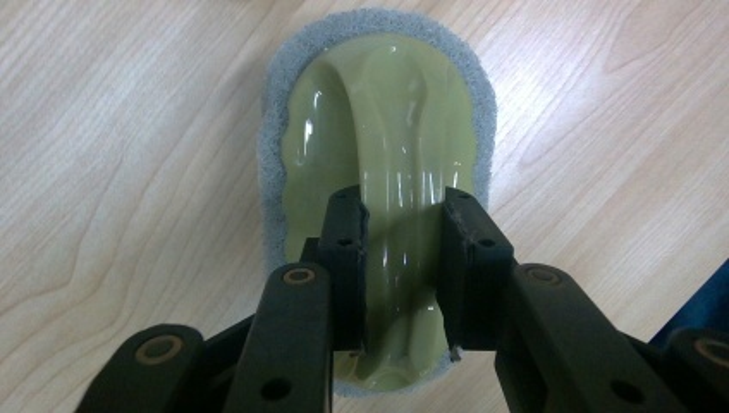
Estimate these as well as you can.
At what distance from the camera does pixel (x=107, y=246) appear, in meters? 0.158 m.
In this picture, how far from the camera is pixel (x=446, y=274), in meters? 0.090 m.
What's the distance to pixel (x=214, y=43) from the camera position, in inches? 5.9 in.
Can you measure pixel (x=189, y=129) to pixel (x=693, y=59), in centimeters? 23.3 cm.
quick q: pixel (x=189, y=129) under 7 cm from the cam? Nope.
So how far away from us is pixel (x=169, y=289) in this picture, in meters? 0.164 m.
